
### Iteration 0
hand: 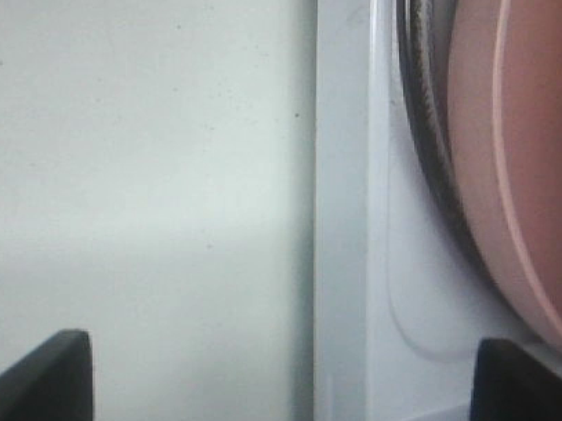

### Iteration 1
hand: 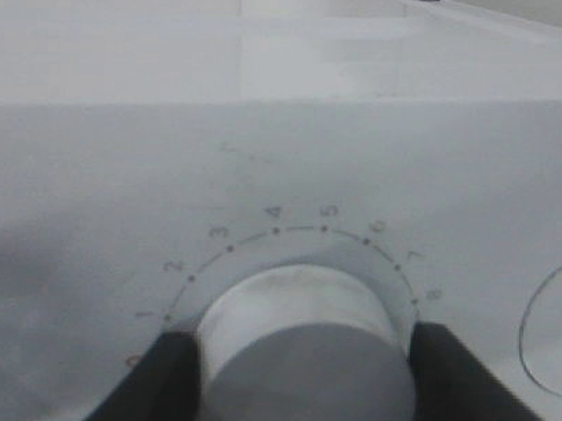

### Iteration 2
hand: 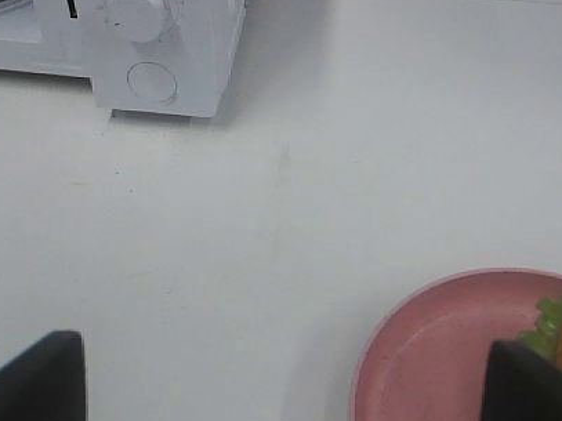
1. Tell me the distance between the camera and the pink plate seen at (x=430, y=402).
about 37.6 centimeters
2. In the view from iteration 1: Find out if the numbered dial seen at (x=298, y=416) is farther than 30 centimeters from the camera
no
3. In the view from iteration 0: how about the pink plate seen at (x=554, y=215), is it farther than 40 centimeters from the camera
no
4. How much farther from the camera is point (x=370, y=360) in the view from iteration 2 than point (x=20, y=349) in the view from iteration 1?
26.2 centimeters
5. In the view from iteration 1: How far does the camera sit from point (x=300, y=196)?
about 11.1 centimeters
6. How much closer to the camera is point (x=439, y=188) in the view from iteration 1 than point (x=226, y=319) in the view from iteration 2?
30.2 centimeters
